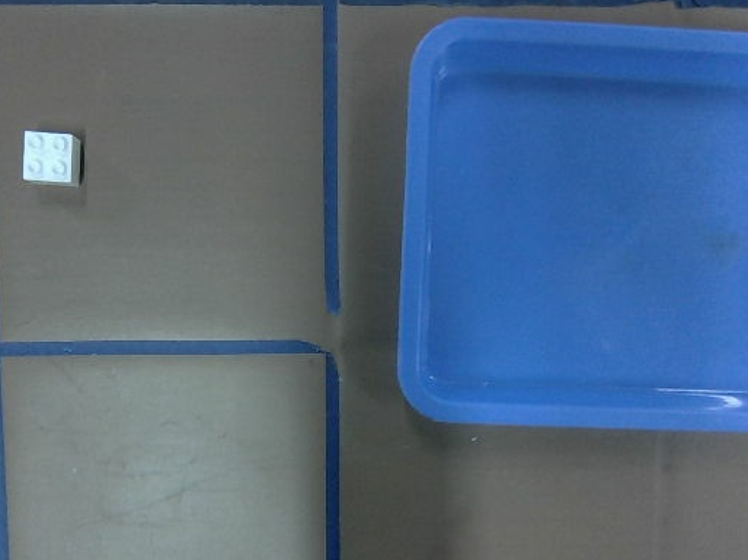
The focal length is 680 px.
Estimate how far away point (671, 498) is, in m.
0.492
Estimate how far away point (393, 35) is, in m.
0.446
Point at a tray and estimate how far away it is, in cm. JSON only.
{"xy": [582, 274], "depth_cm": 47.5}
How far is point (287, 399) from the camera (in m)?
0.476
